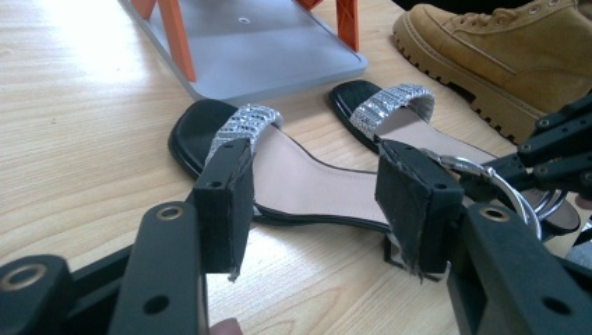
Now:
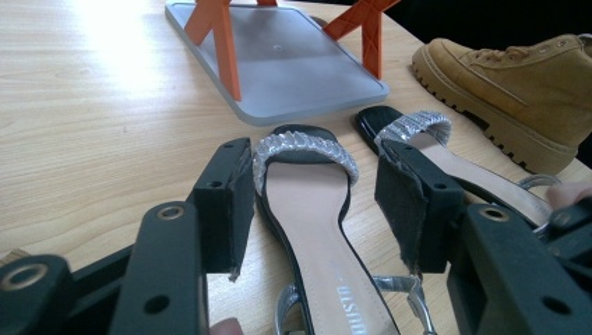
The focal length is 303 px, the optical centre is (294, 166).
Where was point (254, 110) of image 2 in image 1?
[212, 92]
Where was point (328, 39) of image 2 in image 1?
[301, 9]
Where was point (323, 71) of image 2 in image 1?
[293, 45]
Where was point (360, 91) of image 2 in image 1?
[336, 65]
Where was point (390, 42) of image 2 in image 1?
[369, 11]
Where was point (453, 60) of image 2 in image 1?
[436, 27]
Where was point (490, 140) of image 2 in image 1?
[477, 113]
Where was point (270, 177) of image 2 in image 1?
hidden
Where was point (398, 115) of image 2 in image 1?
[377, 90]
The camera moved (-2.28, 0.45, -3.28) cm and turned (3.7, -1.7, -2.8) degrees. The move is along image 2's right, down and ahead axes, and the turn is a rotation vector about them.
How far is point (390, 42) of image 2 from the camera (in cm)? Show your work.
In image 1: (369, 11)
Lens distortion: small
Corrected for the turn = (369, 11) rotated by (-3.7, 1.7, 2.8) degrees = (383, 38)
Disparity in x = 383 − 390 = -7 px, too small to triangulate
Estimated depth ≈ 60.4 cm
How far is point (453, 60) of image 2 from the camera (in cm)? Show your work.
In image 1: (436, 27)
Lens distortion: small
Corrected for the turn = (436, 27) rotated by (-3.7, 1.7, 2.8) degrees = (449, 55)
Disparity in y = 55 − 60 = -5 px, too small to triangulate
Estimated depth ≈ 46.5 cm
